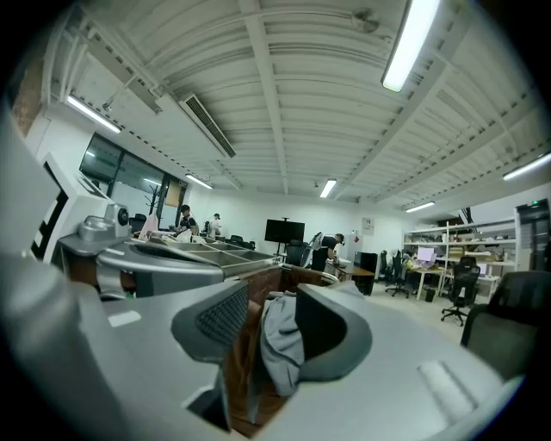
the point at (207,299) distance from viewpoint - 6.8 cm
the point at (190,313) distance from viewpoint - 5.4 cm
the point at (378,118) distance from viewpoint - 159.6 cm
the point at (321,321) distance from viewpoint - 6.3 cm
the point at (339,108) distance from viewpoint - 165.9 cm
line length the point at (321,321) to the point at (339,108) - 259.8 cm
